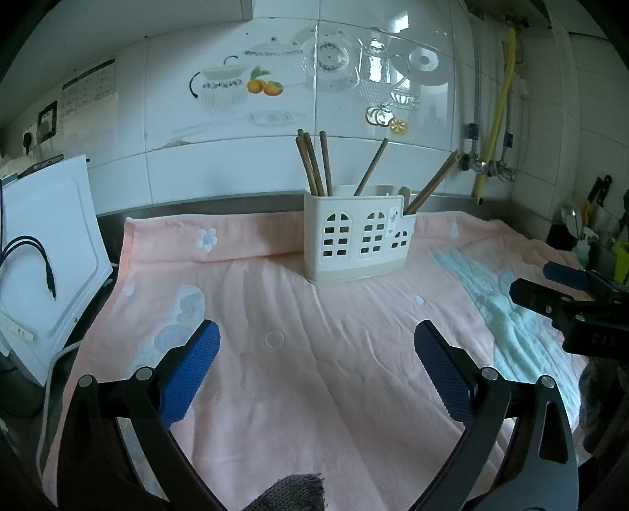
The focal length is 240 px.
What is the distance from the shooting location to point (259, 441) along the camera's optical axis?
0.17m

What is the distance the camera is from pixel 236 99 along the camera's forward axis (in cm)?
35.0

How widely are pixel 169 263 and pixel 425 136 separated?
596 millimetres

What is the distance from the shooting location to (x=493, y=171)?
0.51m

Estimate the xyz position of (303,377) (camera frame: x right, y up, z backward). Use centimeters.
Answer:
(-1.5, -13.1, -23.4)

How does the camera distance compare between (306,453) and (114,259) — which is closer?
(306,453)

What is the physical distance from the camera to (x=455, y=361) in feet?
0.24

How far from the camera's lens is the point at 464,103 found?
16.75 inches

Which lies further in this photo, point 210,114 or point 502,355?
point 210,114

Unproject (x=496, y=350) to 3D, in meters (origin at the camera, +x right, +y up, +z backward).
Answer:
(0.252, -0.134, -0.250)

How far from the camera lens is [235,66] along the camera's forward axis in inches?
12.45

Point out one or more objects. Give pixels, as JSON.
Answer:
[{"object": "black cable", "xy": [49, 277]}, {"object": "white board", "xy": [51, 252]}]

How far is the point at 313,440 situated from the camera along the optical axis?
0.558 feet

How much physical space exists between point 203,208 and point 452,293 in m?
0.47

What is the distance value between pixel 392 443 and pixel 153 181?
547mm

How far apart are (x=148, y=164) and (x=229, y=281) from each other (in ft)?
0.93

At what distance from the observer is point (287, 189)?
1.495ft

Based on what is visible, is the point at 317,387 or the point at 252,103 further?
the point at 252,103
